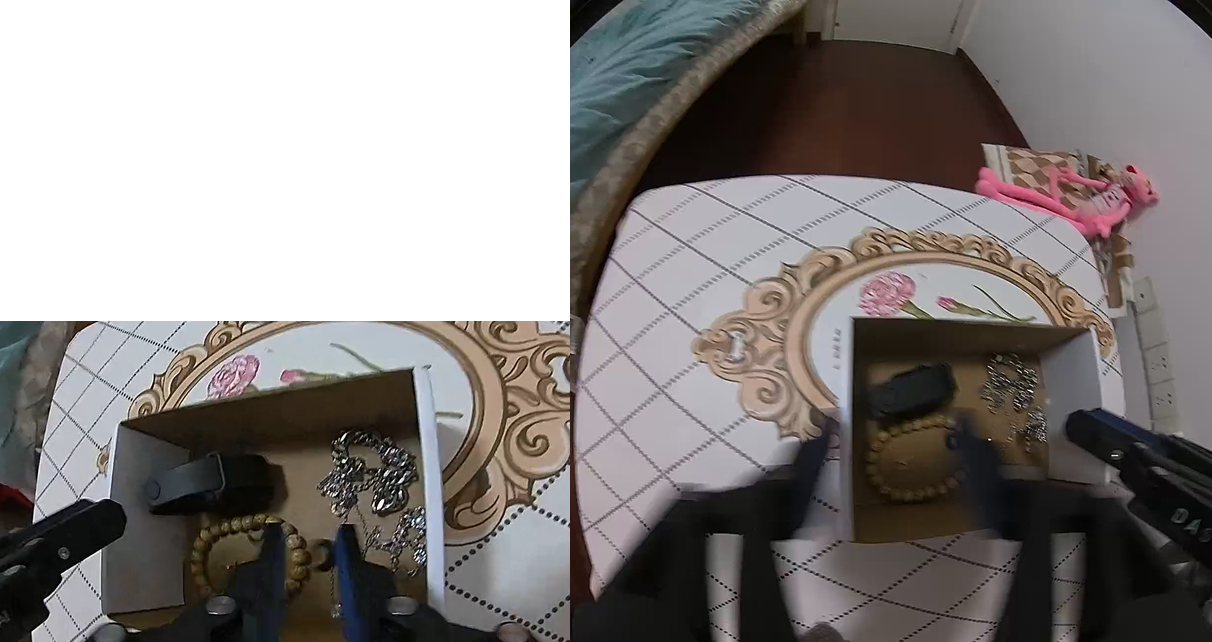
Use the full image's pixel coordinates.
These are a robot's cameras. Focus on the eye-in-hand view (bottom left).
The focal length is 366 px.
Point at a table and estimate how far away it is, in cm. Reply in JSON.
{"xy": [549, 514], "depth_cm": 16.3}
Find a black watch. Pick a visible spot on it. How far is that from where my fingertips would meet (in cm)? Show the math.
Where the fingertips would meet: at (312, 543), depth ≈ 12.9 cm
Black watch: at (218, 488), depth ≈ 19.2 cm
Forward = object depth - fingertip depth = 19.2 - 12.9 = 6.3 cm
Right of the fingertips ≈ -5.0 cm
Down from the fingertips ≈ -1.2 cm
Distance = √(forward² + right² + down²) = √(6.3² + (-5.0)² + (-1.2)²) = 8.1 cm
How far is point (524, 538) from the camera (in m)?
0.17
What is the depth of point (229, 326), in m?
0.28
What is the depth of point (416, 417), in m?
0.19
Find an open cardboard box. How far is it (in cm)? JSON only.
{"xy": [141, 532], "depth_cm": 20.8}
